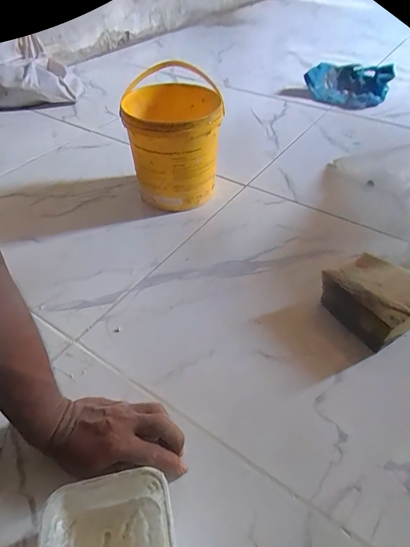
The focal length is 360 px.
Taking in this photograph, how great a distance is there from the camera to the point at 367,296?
0.499m

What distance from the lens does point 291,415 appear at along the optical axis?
0.446 metres

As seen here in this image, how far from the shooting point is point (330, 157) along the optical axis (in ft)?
3.014

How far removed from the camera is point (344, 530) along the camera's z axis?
0.362 m

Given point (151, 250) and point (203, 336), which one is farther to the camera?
point (151, 250)

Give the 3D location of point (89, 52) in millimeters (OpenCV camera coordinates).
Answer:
(-460, -881, 1429)

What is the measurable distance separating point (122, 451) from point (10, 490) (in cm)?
13.8

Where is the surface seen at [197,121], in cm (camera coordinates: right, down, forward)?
(-1.2, -25.6, 60.3)

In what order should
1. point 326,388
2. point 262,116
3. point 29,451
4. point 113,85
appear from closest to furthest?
point 29,451, point 326,388, point 262,116, point 113,85

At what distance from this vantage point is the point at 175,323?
1.785 feet

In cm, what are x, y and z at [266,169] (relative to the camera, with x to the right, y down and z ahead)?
(14.5, -24.4, 84.0)

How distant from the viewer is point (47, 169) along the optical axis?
0.994 metres

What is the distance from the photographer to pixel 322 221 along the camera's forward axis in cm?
74.0

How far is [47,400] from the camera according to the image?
1.203 feet

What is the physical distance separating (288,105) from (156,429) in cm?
98.7

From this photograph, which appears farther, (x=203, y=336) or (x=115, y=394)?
(x=203, y=336)

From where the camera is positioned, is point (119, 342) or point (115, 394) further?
point (119, 342)

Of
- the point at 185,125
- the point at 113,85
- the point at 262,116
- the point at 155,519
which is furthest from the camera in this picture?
the point at 113,85

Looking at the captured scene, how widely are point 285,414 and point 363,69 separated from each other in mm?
1037

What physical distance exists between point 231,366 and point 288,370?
0.079 metres

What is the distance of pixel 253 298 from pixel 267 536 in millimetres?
320

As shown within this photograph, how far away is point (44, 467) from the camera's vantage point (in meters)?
0.406

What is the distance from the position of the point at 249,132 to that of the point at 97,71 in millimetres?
866
